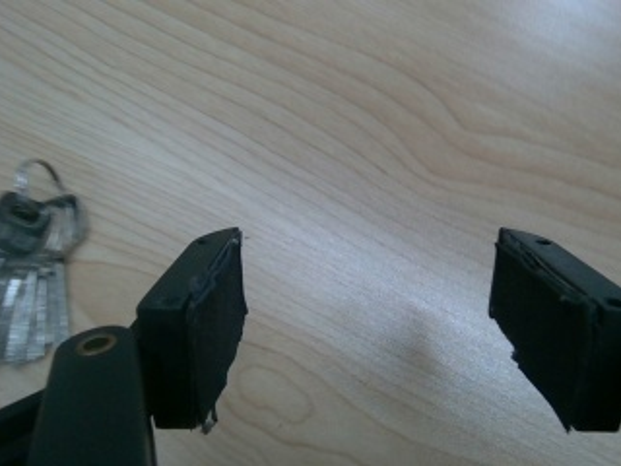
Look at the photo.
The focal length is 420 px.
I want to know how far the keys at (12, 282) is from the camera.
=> Estimated at 5.4 in.
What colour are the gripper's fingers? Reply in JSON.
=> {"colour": "black"}
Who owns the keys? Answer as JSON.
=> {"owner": null, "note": "can't tell from the photo"}
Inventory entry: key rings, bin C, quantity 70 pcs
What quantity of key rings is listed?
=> The listed quantity is 70 pcs.
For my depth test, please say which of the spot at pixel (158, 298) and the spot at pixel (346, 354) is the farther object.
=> Looks like the spot at pixel (346, 354).
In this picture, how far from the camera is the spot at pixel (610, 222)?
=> Close to 5.8 in.
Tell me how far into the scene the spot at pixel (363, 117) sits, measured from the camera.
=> 6.5 in, roughly.
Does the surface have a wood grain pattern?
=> Yes, the surface has a wood grain pattern.
